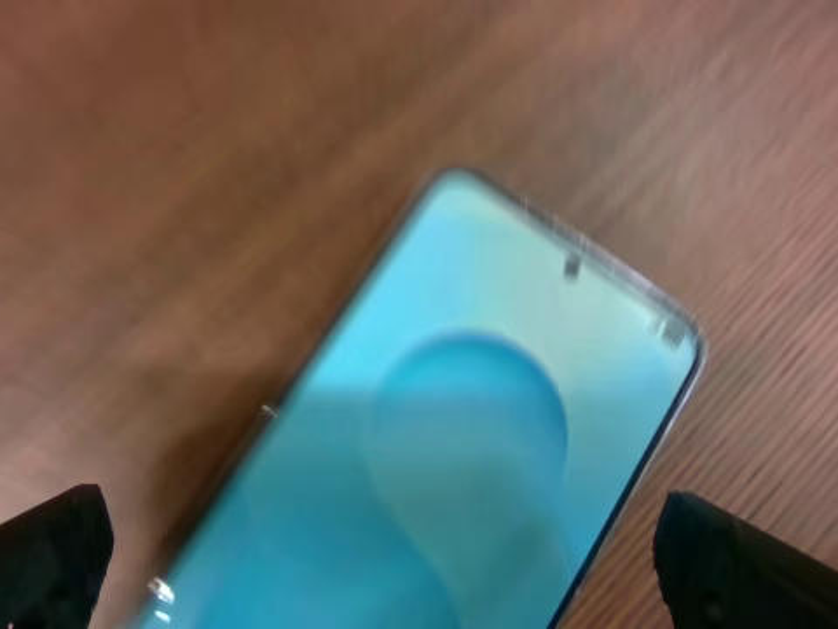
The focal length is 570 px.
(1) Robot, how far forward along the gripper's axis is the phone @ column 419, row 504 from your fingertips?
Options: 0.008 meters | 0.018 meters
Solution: 0.018 meters
